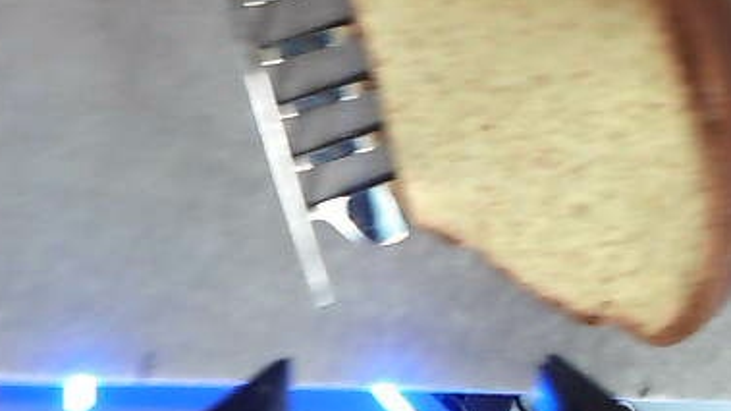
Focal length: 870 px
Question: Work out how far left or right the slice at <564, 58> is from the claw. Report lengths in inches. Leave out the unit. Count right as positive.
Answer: +1.3

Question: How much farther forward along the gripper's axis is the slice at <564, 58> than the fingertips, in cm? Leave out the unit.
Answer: 8.7

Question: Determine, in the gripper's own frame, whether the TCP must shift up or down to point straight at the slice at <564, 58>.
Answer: up

